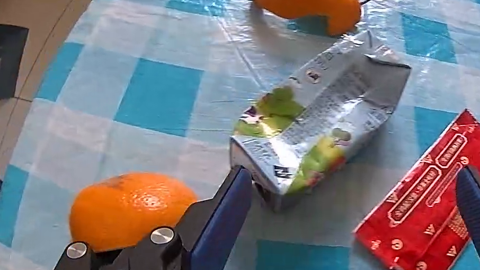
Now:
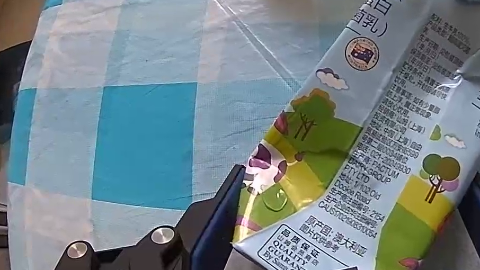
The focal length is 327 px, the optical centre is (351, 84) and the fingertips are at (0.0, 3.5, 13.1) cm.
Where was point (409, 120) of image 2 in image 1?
[329, 111]
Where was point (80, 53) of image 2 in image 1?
[125, 33]
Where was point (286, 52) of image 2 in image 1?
[260, 66]
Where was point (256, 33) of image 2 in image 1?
[244, 53]
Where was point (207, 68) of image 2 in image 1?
[211, 64]
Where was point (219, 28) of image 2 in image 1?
[222, 45]
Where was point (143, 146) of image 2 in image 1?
[161, 96]
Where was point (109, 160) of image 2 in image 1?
[133, 99]
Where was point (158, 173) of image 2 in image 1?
[166, 113]
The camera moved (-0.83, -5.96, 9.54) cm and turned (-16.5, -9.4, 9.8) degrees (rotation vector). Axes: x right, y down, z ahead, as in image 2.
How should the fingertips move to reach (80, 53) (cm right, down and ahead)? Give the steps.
In image 1: (125, 33)
Lens distortion: too large to triangulate
Estimated depth: about 13.4 cm
Right of the camera: about -15.0 cm
Down from the camera: about -1.7 cm
From the fingertips = (right, down, depth) - fingertips = (-15.0, -1.7, 13.4) - (0.0, 3.5, 13.1) = (-15.0, -5.2, 0.3) cm
Would the fingertips close on that exact spot? no
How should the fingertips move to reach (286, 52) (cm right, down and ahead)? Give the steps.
In image 1: (260, 66)
Lens distortion: small
Without the rotation = (260, 66) rotated by (16.5, 9.4, -9.8) degrees = (303, -18)
Disparity in y = -18 - 52 = -70 px
Pixels from centre = -18 - 84 = -102 px
Depth = (focal length * move down - pixels from centre * move ahead) / disparity = (327 * (-5.96) - (-102) * 9.54) / (-70) = (-1948.92 - (-973.08)) / (-70) = -975.84 / (-70) = 13.9 cm
Right of the camera = (x - centre x) * depth / focal length = (286 - 351) * 13.9 / 327 = -2.8 cm
Down from the camera = (y - centre y) * depth / focal length = (52 - 84) * 13.9 / 327 = -1.4 cm
From the fingertips = (right, down, depth) - fingertips = (-2.8, -1.4, 13.9) - (0.0, 3.5, 13.1) = (-2.8, -4.9, 0.8) cm
Would the fingertips close on that exact spot? no
